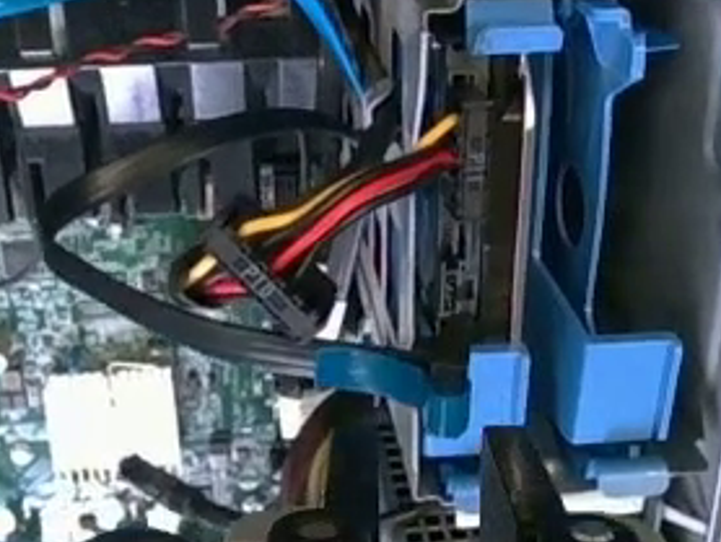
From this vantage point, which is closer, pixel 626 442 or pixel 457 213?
pixel 457 213

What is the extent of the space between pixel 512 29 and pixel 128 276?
0.210 m

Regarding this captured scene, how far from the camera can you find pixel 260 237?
0.537 feet

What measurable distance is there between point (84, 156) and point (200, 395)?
14.9 cm

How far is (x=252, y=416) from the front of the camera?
0.385m

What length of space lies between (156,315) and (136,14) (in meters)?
0.082

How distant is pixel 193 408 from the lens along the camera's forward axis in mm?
380

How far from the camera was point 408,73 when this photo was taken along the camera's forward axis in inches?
8.10

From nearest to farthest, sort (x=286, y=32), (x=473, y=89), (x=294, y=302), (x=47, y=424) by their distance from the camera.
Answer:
1. (x=294, y=302)
2. (x=473, y=89)
3. (x=286, y=32)
4. (x=47, y=424)

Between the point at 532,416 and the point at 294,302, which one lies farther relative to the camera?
the point at 532,416

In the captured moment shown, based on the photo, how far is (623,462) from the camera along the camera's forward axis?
23.3 centimetres

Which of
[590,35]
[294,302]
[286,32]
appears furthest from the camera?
[286,32]

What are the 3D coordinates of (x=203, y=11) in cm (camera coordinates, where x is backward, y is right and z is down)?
(-22.0, -3.5, -5.7)

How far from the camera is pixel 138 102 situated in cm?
24.1

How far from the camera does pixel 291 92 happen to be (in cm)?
24.3

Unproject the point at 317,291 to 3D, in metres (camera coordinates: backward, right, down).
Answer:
(-0.171, -0.007, 0.003)

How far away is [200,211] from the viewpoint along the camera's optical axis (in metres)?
0.261

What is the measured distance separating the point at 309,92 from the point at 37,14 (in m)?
0.065

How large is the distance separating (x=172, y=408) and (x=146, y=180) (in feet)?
0.574

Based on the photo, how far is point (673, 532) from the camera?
26.3 centimetres

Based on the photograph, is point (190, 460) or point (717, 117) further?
point (190, 460)

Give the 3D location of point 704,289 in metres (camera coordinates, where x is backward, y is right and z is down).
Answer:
(-0.238, 0.080, 0.004)

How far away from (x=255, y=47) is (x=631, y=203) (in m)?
0.108
